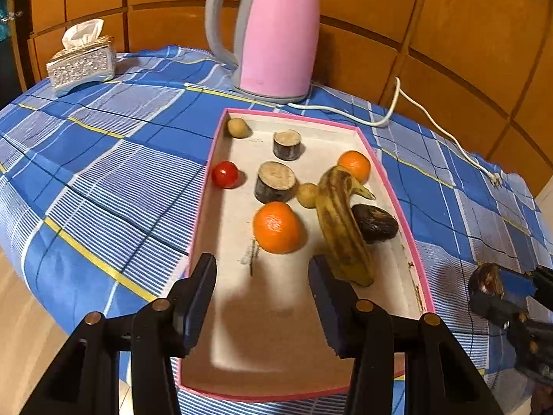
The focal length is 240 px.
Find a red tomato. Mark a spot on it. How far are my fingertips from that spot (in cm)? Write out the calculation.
Where the fingertips would meet: pixel (260, 258), depth ≈ 13.1 cm
Red tomato: pixel (225, 175), depth ≈ 22.4 cm
Forward = object depth - fingertip depth = 22.4 - 13.1 = 9.3 cm
Right of the fingertips ≈ -3.4 cm
Down from the fingertips ≈ -5.4 cm
Total distance = √(forward² + right² + down²) = √(9.3² + (-3.4)² + (-5.4)²) = 11.3 cm
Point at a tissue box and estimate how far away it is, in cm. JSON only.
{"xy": [92, 61], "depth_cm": 36.5}
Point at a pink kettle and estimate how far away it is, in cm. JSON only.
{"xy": [270, 61], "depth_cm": 32.5}
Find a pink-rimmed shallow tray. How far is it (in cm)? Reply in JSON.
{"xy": [262, 348], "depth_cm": 14.1}
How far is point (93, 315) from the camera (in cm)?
6.4
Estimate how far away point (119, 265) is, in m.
0.163
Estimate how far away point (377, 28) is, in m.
0.374
